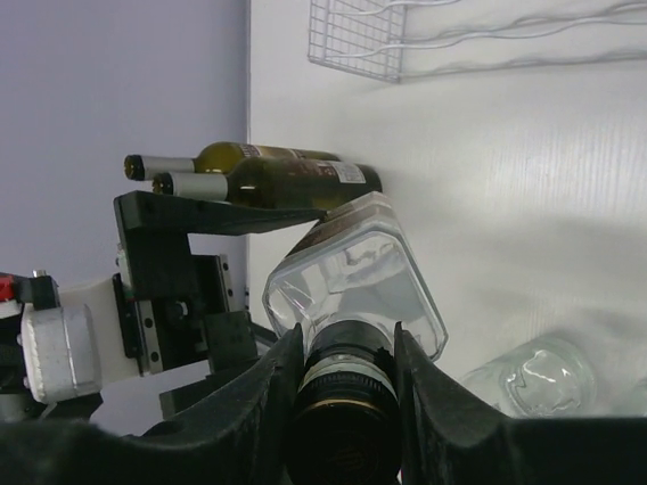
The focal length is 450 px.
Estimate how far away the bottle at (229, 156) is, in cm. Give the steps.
Actual size ≈ 21.0 cm
Edge pixels: (124, 169), (294, 149)
Apparent size = √((294 - 124)² + (169 - 149)²) = 171 px
Distance = focal length · actual size / apparent size = 450 · 21.0 / 171 = 55.3 cm
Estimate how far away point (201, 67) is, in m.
0.804
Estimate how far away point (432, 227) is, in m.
0.569
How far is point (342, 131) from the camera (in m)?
0.661
